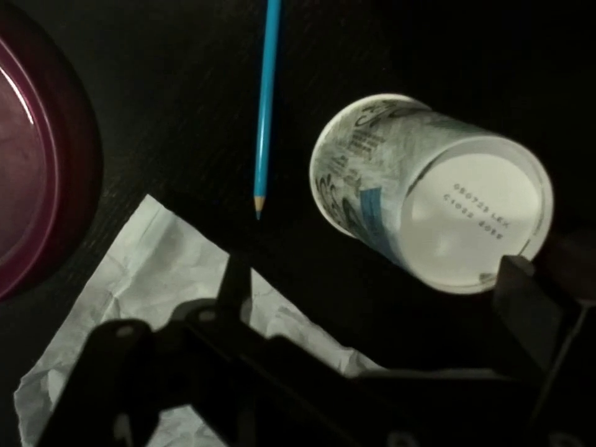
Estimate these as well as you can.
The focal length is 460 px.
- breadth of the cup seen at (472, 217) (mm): 60
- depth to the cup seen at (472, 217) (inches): 6.6
